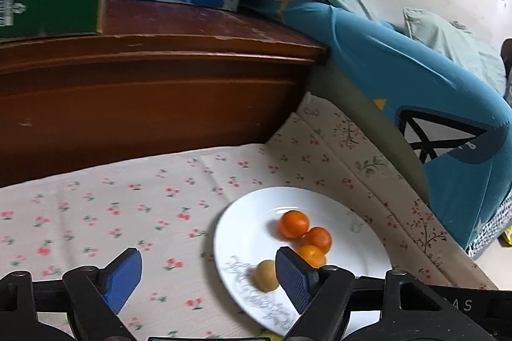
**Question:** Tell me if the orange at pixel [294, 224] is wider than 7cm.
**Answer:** no

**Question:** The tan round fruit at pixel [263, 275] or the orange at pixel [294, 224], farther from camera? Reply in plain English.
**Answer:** Farther: the orange

